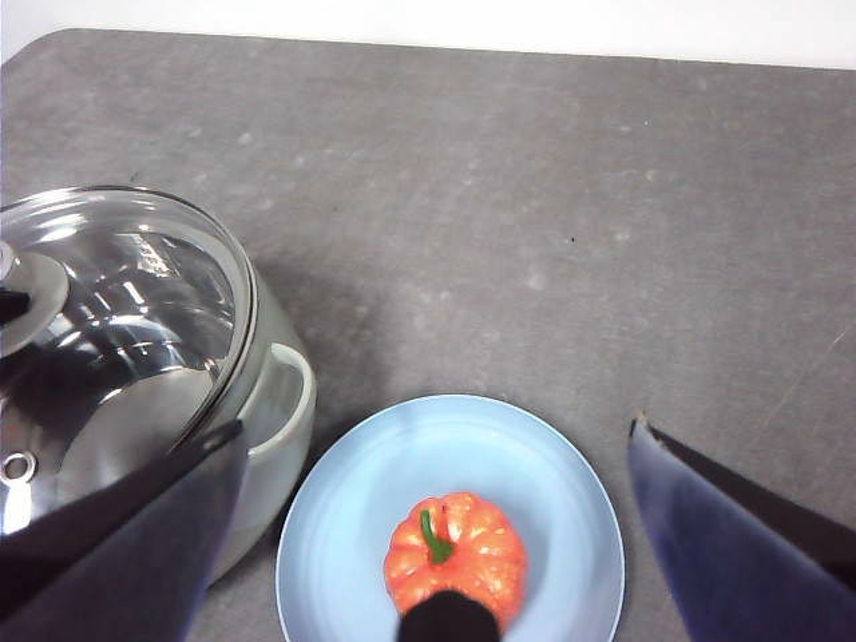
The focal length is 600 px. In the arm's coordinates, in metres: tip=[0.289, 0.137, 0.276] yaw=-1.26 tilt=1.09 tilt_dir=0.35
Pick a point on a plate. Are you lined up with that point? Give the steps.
Plate: pixel (348, 535)
Spot straight below the gripper: below the picture
Gap right in the picture ≈ -0.075 m
Gap up in the picture ≈ 0.080 m
Picture right, in the arm's axes = (cos(yaw), sin(yaw)) = (cos(-1.26), sin(-1.26)) = (0.306, -0.952)
Picture up, in the arm's axes = (-sin(yaw), cos(yaw)) = (0.952, 0.306)
Move = gap right × picture right + gap up × picture up = -0.075 × (0.306, -0.952) + 0.080 × (0.952, 0.306) = (0.053, 0.096) m
Target = tip + move = (0.289, 0.137) + (0.053, 0.096) = (0.342, 0.233) m
Length of the move = √(0.053² + 0.096²) = 0.110 m
Lined up (within 0.02 m)? 0.110 ≥ 0.02, so no
